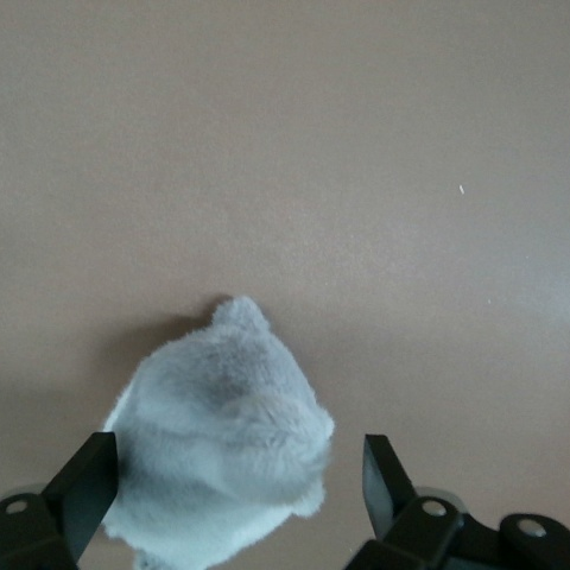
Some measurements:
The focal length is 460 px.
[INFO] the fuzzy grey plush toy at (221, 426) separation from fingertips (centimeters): 3.4
